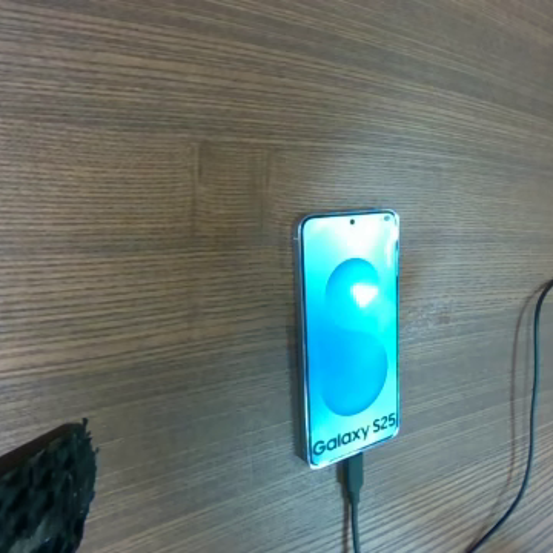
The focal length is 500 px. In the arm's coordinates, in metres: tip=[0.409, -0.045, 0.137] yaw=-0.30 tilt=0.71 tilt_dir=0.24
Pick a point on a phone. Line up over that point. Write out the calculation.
Phone: pixel (346, 243)
Going straight down, the gripper lands at: (125, 320)
Error right in the image ≈ 0.116 m
Error up in the image ≈ 0.032 m
Image right, in the arm's axes = (cos(yaw), sin(yaw)) = (cos(-0.30), sin(-0.30)) = (0.955, -0.296)
Image up, in the arm's axes = (-sin(yaw), cos(yaw)) = (0.296, 0.955)
Move = error right × image right + error up × image up = 0.116 × (0.955, -0.296) + 0.032 × (0.296, 0.955) = (0.120, -0.004) m
Target = tip + move = (0.409, -0.045) + (0.120, -0.004) = (0.529, -0.049) m
Length of the move = √(0.120² + (-0.004)²) = 0.120 m
Lined up to begin with (within 0.02 m)? 0.120 ≥ 0.02, so no
